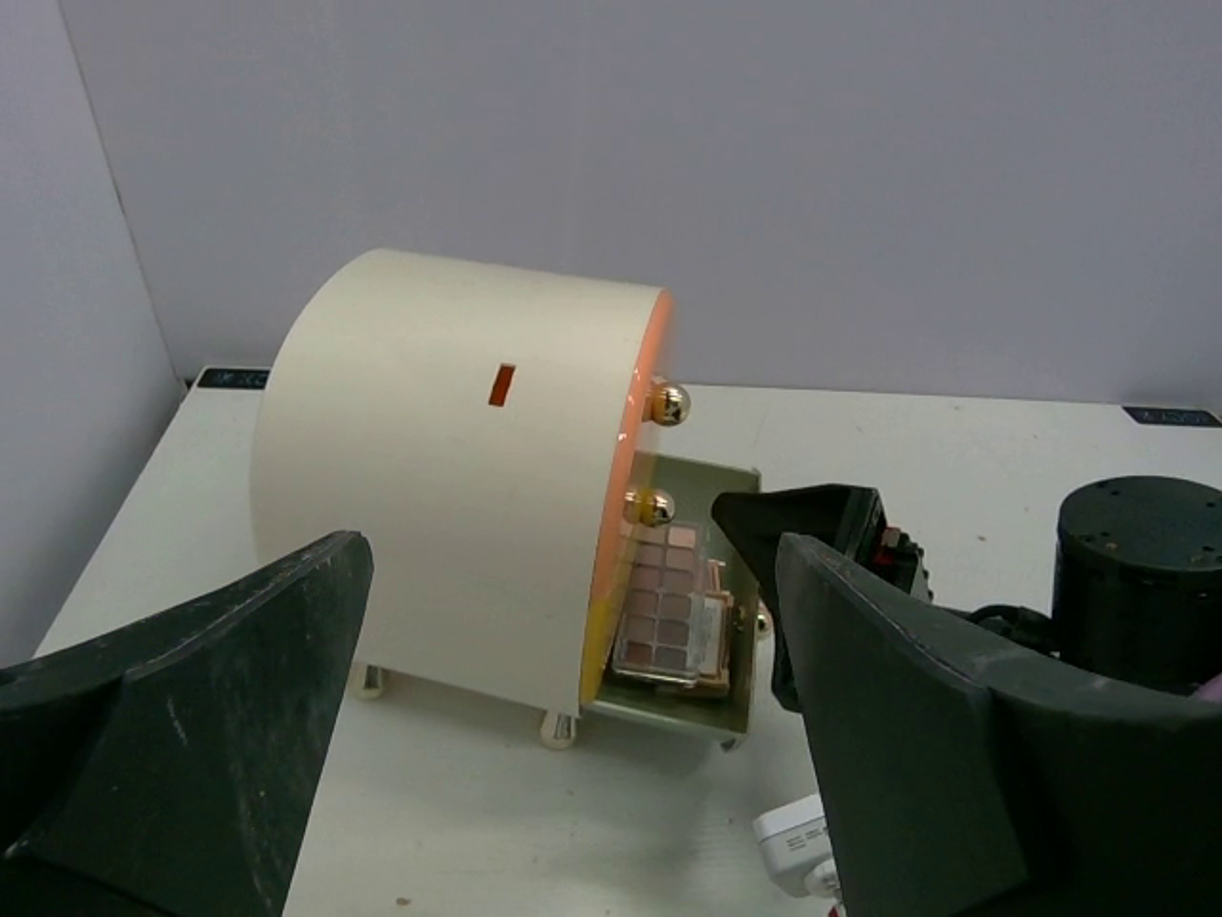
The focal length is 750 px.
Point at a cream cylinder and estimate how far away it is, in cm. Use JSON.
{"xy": [455, 405], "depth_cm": 32.9}
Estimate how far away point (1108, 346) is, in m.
0.792
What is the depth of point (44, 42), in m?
0.516
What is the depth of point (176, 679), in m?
0.084
